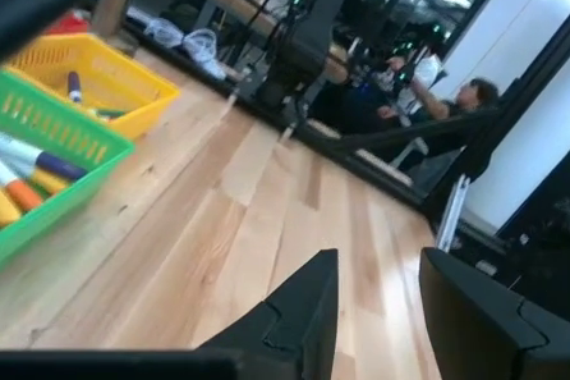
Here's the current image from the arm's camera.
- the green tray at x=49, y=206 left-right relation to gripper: left
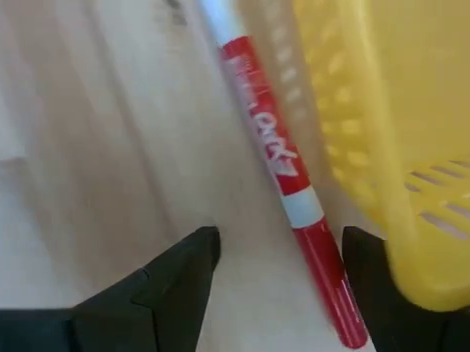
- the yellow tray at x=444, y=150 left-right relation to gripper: right
